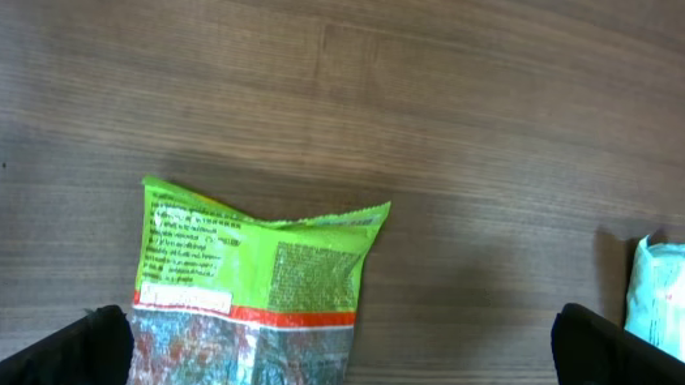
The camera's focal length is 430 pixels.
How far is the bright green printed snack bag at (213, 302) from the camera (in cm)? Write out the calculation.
Physical size: about 12.7 cm
Edge pixels: (135, 294), (354, 317)
Size in pixels = sqrt((354 - 135)^2 + (317 - 294)^2) = 220 px
Distance from the camera = focal length * physical size / size in pixels = 430 * 12.7 / 220 = 24.8 cm
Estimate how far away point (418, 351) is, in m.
0.30
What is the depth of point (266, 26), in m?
0.27
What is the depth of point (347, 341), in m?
0.26
